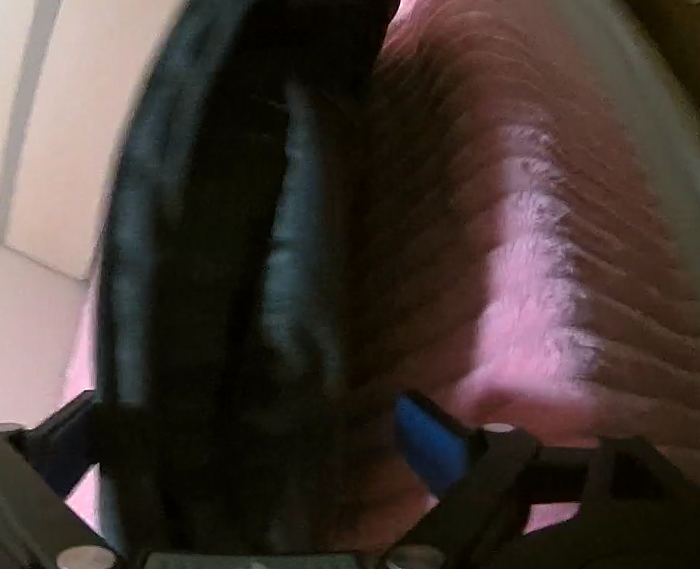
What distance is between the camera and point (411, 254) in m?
0.232

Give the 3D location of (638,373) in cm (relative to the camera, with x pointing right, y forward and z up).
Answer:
(10.6, 18.9, -3.2)

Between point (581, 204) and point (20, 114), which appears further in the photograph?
point (20, 114)

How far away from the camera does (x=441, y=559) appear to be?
66 millimetres

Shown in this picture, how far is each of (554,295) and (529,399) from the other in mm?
36

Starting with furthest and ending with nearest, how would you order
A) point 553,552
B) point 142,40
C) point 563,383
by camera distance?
point 142,40 → point 563,383 → point 553,552

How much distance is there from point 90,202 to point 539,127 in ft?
4.537

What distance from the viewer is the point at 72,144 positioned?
1.198 metres

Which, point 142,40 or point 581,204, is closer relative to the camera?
point 581,204

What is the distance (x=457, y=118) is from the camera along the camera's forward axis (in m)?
0.243

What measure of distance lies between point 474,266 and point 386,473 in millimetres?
81

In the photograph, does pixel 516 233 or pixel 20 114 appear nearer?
pixel 516 233

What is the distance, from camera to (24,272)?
157.9 cm

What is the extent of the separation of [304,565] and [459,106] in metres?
0.220

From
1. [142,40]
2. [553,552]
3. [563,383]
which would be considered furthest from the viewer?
[142,40]

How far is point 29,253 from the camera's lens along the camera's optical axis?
1.583 m

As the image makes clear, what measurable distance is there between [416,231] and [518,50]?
0.369 ft

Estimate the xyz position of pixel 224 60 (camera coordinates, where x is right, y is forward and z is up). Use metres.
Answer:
(-0.033, 0.148, 0.062)

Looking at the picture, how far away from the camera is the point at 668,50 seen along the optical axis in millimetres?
691

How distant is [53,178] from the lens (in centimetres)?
129.7

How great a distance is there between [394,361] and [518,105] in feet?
0.400

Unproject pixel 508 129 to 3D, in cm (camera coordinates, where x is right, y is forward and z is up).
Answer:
(6.8, 22.8, 6.3)

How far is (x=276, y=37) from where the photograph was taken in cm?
15.9
